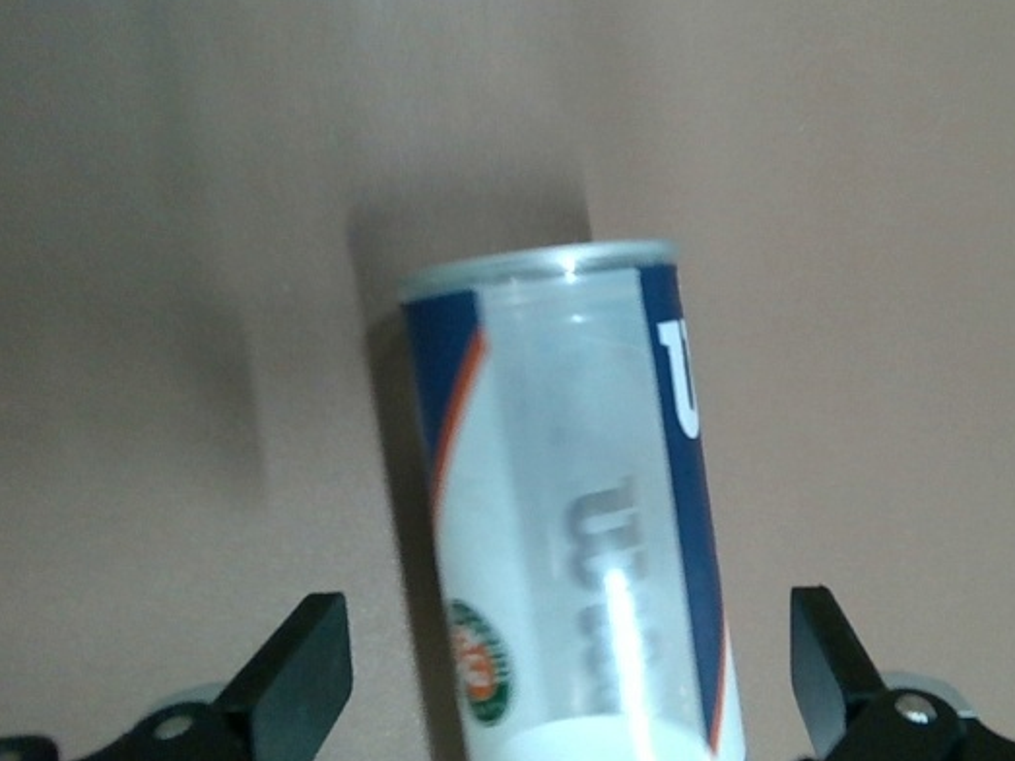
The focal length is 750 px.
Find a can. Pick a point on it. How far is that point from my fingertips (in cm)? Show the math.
Where the fingertips would meet: at (572, 608), depth ≈ 16.4 cm
Can: at (559, 408), depth ≈ 17.3 cm
Ahead = object depth − fingertip depth = 17.3 − 16.4 = 0.9 cm
Right of the fingertips ≈ -0.3 cm
Down from the fingertips ≈ -4.3 cm
Distance = √(ahead² + right² + down²) = √(0.9² + (-0.3)² + (-4.3)²) = 4.4 cm
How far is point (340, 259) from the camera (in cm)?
21.9
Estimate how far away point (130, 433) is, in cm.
19.7
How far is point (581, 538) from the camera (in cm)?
17.3
